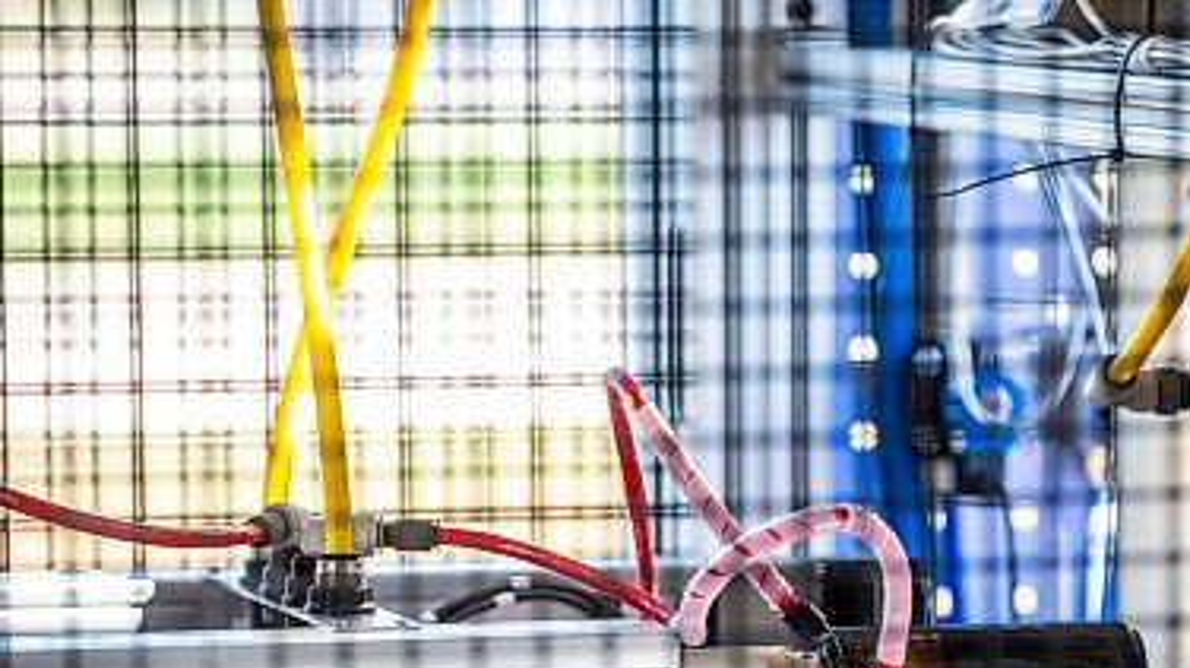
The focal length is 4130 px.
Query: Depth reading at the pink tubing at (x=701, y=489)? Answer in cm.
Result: 180 cm
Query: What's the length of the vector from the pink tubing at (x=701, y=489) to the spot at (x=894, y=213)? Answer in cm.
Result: 42 cm
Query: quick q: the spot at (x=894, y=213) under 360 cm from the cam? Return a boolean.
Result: true
